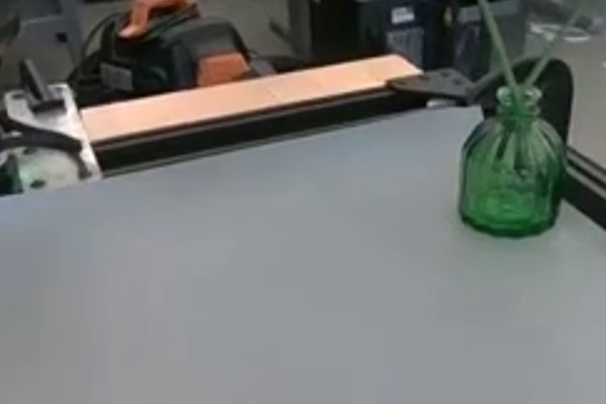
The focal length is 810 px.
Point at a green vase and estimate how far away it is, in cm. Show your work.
Position in the image: (509, 193)
Edge pixels: (512, 91), (512, 235)
Span in the image = 235 - 91 = 144 px
Real span ≈ 8.7 cm
Depth = focal length * real span / span in the image = 810 * 8.7 / 144 = 48.9 cm
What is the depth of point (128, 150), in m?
0.577
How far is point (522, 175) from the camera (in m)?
0.483
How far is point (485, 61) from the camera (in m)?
2.235
